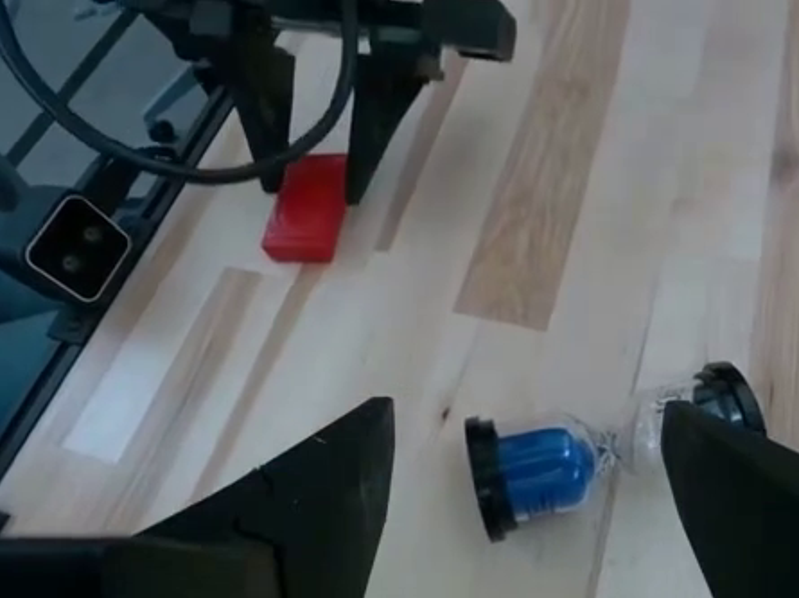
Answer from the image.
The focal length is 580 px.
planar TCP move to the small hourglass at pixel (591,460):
3.2 cm to the right / 6.8 cm down.
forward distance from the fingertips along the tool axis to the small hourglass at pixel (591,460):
8.8 cm.
